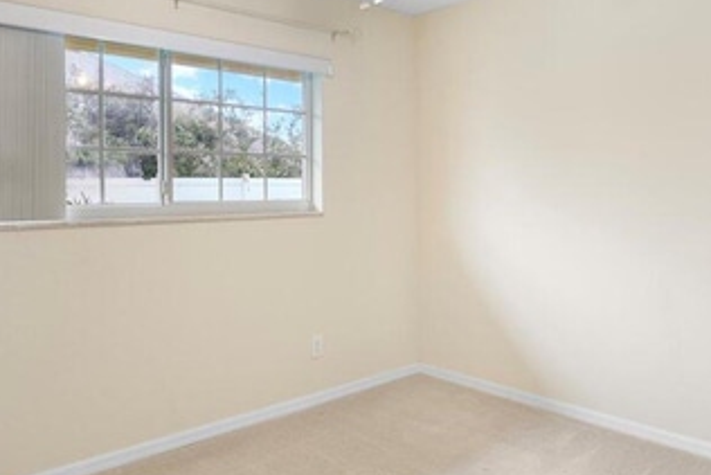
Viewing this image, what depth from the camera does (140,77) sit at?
289cm

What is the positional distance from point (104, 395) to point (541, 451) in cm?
200

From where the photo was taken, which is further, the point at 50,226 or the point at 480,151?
the point at 480,151

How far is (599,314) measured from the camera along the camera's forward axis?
3205mm

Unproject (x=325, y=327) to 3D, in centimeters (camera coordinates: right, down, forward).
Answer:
(-18, 51, 361)

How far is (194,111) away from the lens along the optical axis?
10.2 ft

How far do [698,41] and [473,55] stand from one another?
1.29 m

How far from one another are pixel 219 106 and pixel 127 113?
506mm

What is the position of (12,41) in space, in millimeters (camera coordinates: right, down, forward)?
(-1399, -803, 2468)

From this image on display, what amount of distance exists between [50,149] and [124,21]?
666 millimetres

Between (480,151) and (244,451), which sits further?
(480,151)

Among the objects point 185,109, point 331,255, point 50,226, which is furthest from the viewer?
point 331,255

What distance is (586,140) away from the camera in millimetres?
3182

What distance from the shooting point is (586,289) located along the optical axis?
3255 mm

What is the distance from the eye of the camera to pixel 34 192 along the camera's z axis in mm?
2584

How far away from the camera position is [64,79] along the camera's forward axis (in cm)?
263

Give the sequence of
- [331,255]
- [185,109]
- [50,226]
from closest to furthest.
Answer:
1. [50,226]
2. [185,109]
3. [331,255]

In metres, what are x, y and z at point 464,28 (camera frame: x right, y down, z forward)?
(0.67, -1.30, 3.71)

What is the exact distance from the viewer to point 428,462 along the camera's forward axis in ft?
9.35

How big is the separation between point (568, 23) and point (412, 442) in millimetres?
2291

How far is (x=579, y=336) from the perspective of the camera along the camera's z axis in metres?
3.30

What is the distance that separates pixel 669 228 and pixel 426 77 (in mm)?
1796

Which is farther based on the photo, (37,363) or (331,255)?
(331,255)
